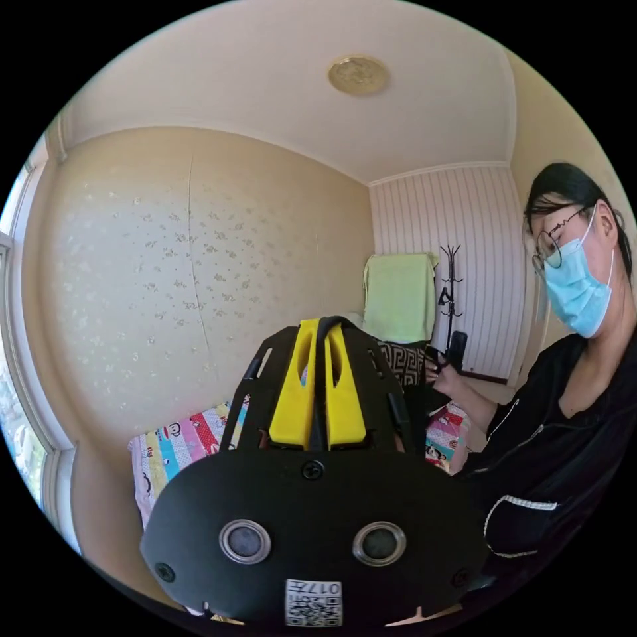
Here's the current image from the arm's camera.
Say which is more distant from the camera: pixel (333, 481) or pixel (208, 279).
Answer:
Pixel (208, 279) sits farther back.
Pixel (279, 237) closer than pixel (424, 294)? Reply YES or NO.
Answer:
YES.
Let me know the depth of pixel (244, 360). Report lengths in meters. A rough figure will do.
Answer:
I'd say 1.5 meters.
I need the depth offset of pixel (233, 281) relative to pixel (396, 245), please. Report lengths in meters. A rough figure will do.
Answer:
That's about -1.0 meters.
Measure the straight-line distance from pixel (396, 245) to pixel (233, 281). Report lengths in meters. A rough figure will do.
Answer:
2.2 meters or so.
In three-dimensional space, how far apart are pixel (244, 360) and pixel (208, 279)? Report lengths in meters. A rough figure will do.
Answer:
It comes to 0.7 meters.
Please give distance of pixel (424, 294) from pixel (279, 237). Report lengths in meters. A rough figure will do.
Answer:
Somewhere around 1.7 meters.
